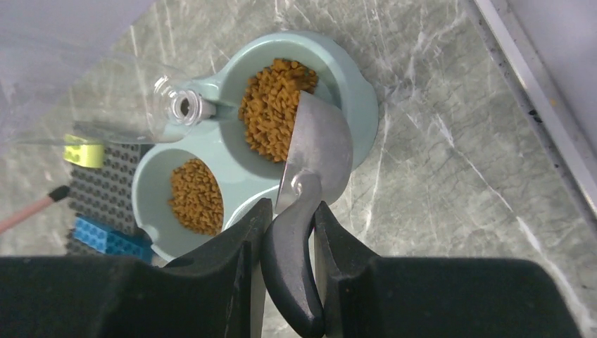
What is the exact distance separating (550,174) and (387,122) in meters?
0.138

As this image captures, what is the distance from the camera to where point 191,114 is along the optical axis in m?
0.301

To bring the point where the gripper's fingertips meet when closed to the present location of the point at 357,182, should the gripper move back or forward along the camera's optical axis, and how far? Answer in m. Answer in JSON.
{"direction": "forward", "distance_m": 0.155}

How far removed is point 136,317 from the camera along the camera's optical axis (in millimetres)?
37

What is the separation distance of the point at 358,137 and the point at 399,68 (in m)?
0.078

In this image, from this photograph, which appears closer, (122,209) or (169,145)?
(169,145)

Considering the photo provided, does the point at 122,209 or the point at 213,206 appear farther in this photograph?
the point at 122,209

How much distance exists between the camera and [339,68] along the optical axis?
0.248m

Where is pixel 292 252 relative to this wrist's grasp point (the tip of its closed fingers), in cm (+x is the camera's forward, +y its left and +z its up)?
(-4.5, -0.2, -1.0)

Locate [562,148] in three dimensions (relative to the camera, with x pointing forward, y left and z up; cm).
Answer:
(24.4, -20.9, 1.5)

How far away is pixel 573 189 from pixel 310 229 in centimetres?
24.7

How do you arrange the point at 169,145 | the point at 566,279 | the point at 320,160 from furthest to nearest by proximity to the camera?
the point at 169,145 > the point at 566,279 > the point at 320,160

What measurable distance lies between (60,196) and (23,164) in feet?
0.420

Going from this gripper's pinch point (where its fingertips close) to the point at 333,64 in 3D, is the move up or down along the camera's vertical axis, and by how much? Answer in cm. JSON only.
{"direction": "up", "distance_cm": 10.3}

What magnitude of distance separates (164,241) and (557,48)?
0.415 m

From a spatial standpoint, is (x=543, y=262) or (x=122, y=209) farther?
(x=122, y=209)

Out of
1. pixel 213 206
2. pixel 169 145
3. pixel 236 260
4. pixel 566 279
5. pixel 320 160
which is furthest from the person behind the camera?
pixel 213 206

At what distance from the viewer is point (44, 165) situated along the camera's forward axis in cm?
48.9

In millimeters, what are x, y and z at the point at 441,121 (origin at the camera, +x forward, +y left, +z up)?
(272, -123, 41)

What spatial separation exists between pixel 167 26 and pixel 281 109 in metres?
0.206

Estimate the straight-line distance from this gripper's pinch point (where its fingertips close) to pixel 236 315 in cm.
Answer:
7.8

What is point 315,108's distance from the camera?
6.96 inches

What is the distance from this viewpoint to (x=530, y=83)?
9.80 inches

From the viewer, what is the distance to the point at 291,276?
9.7 centimetres

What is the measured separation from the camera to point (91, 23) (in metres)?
0.368

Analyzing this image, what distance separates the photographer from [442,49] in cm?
26.7

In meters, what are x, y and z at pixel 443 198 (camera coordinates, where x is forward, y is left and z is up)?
(0.276, -0.127, -0.028)
